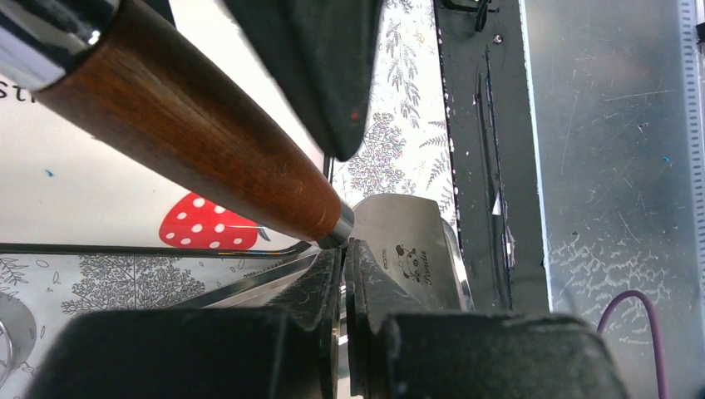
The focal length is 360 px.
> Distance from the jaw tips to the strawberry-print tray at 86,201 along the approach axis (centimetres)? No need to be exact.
8
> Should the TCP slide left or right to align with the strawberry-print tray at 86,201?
left
